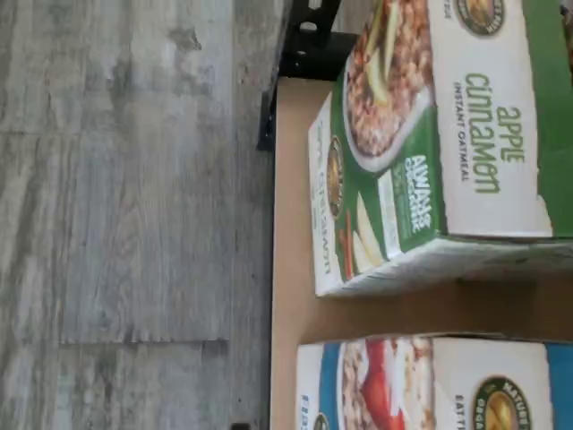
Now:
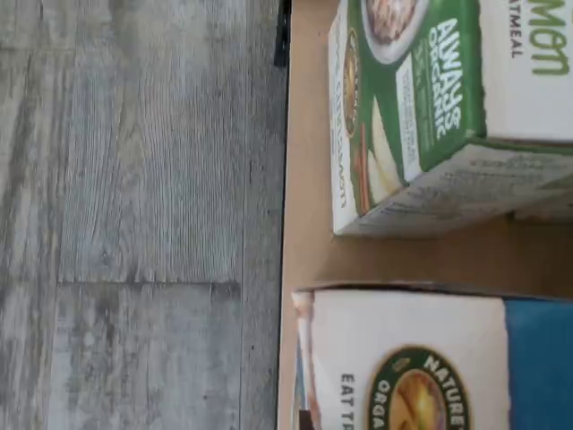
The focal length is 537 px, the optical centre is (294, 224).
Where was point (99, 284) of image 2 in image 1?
[99, 345]
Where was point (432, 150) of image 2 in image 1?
[410, 239]
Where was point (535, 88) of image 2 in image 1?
[478, 201]
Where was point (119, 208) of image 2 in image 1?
[118, 274]
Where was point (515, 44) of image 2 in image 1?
[464, 173]
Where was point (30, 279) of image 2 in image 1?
[34, 342]
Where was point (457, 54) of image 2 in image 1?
[426, 179]
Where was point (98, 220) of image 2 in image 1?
[99, 286]
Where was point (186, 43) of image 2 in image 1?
[180, 130]
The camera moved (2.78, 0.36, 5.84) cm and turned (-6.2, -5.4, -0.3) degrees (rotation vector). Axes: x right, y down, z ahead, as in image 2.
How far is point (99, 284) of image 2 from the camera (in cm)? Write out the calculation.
Same point in image 1: (99, 345)
Lens distortion: small
Corrected for the turn = (99, 345) rotated by (6.2, 5.4, 0.3) degrees = (157, 282)
Parallax in x = 157 − 99 = 58 px
Pixels from centre = 157 − 294 = -137 px
Depth = (focal length × move right − pixels from centre × move ahead) / parallax = (537 × 2.78 − (-137) × 5.84) / 58 = (1492.86 − (-800.08)) / 58 = 2292.94 / 58 = 39.5 cm
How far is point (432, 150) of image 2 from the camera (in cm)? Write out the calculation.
Same point in image 1: (410, 239)
Lens distortion: small
Corrected for the turn = (410, 239) rotated by (6.2, 5.4, 0.3) degrees = (465, 181)
Parallax in x = 465 − 432 = 33 px
Pixels from centre = 465 − 294 = 171 px
Depth = (focal length × move right − pixels from centre × move ahead) / parallax = (537 × 2.78 − 171 × 5.84) / 33 = (1492.86 − 998.64) / 33 = 494.22 / 33 = 15.0 cm
